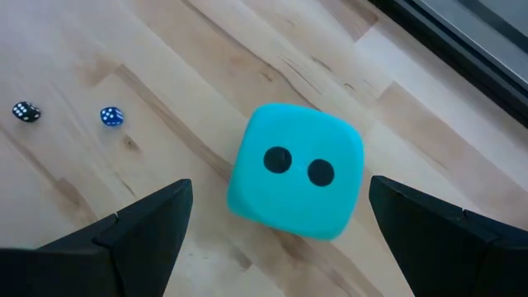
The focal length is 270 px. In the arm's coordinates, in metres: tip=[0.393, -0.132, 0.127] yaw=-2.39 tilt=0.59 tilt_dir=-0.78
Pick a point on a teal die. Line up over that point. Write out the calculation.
Teal die: pixel (295, 181)
Where the gripper would land: (282, 198)
Error right in the image ≈ 0.009 m
Error up in the image ≈ 0.011 m
Image right, in the arm's axes = (cos(yaw), sin(yaw)) = (cos(-2.39), sin(-2.39)) = (-0.731, -0.683)
Image up, in the arm's axes = (-sin(yaw), cos(yaw)) = (0.683, -0.731)
Move = error right · image right + error up · image up = 0.009 · (-0.731, -0.683) + 0.011 · (0.683, -0.731) = (0.001, -0.014) m
Target = tip + move = (0.393, -0.132) + (0.001, -0.014) = (0.394, -0.146) m
Length of the move = √(0.001² + (-0.014)²) = 0.014 m
Lined up already (within 0.02 m)? 0.014 < 0.02, so yes
